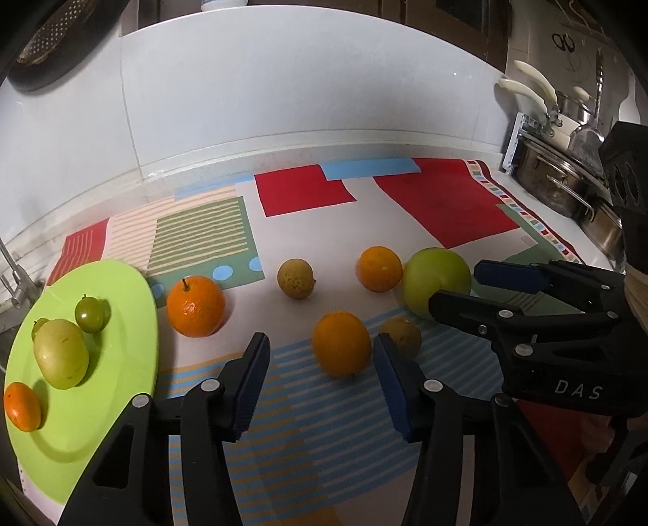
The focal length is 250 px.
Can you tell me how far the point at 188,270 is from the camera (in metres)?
0.19

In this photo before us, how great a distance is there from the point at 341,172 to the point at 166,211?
22.6cm

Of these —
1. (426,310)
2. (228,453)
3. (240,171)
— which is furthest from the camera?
(240,171)

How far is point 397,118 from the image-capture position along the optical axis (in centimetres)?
32.2

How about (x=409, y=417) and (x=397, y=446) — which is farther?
(x=397, y=446)

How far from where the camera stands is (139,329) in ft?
0.43

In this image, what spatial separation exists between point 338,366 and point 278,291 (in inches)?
3.10

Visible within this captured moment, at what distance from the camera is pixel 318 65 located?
0.757 ft

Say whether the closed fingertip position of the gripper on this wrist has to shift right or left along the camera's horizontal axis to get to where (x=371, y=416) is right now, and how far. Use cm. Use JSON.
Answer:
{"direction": "right", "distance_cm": 2.8}

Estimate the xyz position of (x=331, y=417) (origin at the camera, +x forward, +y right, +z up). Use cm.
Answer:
(11.9, 0.6, -7.7)

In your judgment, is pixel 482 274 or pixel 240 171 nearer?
pixel 482 274

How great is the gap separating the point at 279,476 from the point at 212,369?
75 millimetres

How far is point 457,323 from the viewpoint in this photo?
4.45 inches

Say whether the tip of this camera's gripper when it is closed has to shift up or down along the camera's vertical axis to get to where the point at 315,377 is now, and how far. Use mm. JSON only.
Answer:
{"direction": "down", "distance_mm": 25}

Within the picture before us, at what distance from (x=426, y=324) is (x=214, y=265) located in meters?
0.17

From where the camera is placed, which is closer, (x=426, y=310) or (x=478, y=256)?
(x=426, y=310)

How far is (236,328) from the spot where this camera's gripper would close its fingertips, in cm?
6.2

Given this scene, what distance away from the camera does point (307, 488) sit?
90 millimetres

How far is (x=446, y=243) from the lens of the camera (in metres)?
0.23

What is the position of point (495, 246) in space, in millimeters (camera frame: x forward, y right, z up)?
(233, 199, 33)

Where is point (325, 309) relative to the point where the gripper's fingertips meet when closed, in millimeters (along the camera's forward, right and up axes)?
(40, 3, 11)

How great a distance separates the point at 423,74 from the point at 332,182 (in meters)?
0.25

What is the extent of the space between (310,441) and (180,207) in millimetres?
271

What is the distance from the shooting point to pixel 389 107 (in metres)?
0.30

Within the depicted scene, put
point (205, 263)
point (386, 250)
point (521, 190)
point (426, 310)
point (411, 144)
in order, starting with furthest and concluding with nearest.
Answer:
point (521, 190)
point (411, 144)
point (205, 263)
point (386, 250)
point (426, 310)

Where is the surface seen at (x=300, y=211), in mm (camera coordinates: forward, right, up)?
(257, -22, 68)

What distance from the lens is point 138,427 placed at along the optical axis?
0.05 metres
